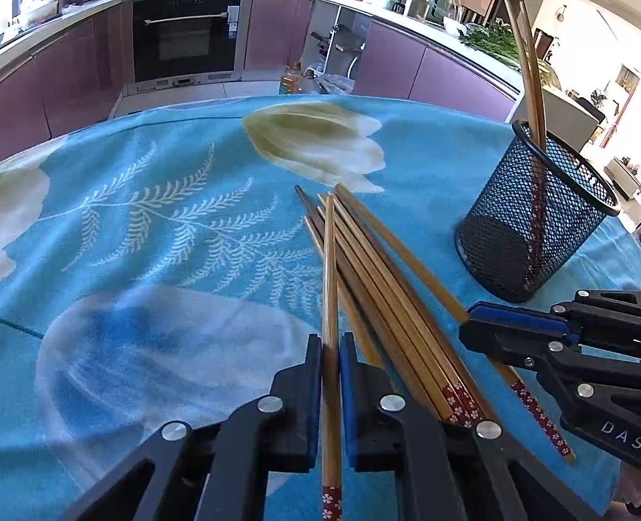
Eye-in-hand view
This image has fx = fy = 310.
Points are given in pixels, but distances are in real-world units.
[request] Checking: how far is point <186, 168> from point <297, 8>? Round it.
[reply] Approximately 2.29 metres.
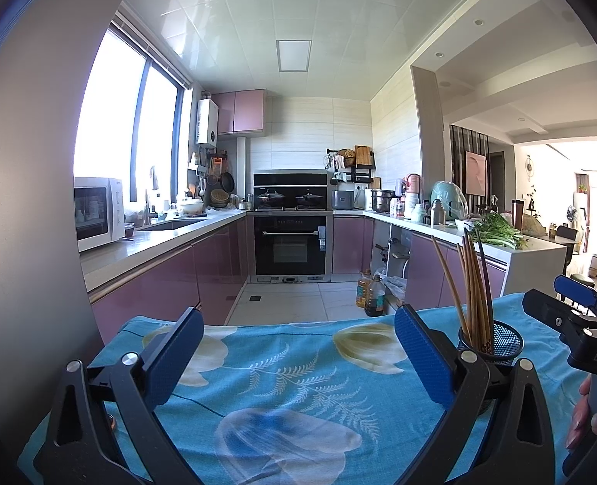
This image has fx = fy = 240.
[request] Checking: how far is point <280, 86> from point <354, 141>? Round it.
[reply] Approximately 1.17 metres.
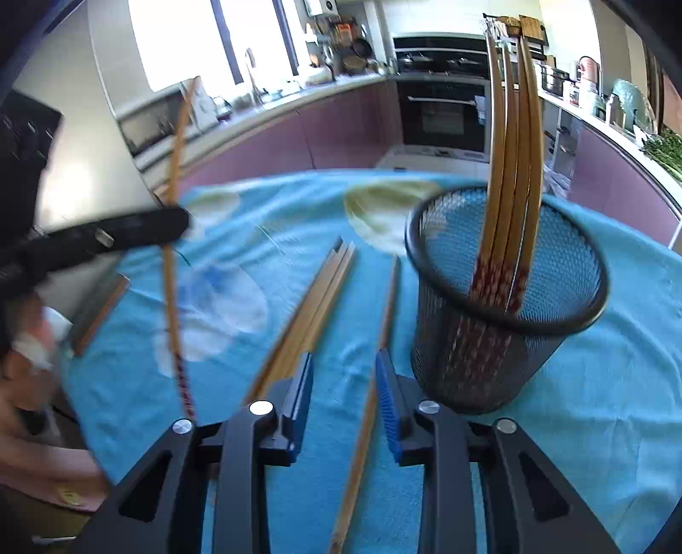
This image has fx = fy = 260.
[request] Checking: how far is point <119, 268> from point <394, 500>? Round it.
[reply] Approximately 0.50 metres.
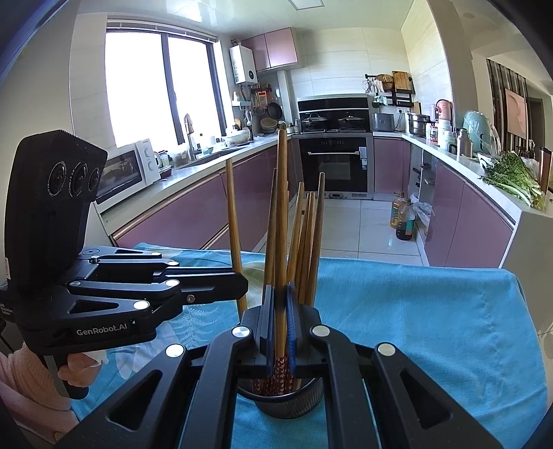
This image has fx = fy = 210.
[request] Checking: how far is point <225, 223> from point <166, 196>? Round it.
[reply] Approximately 0.47 metres.
